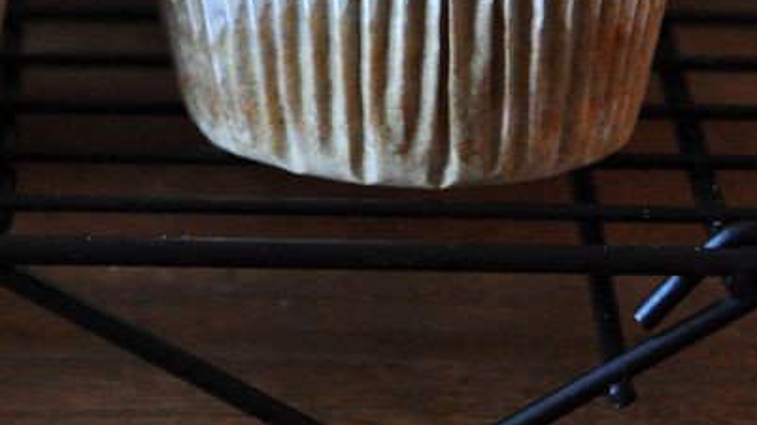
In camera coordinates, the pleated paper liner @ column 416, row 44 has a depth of 44.1 centimeters.
